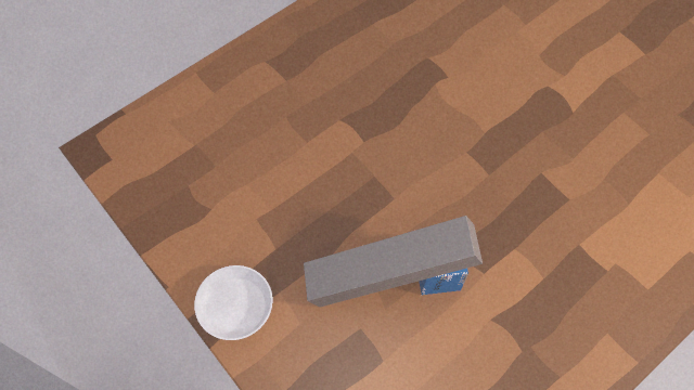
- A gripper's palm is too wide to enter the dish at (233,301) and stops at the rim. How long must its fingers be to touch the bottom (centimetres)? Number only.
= 2
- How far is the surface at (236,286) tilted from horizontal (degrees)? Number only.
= 0
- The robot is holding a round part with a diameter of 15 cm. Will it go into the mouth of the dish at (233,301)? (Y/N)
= N
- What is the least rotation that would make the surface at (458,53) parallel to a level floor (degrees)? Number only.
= 0
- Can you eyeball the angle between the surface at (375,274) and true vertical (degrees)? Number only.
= 65
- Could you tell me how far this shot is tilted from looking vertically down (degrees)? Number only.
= 27
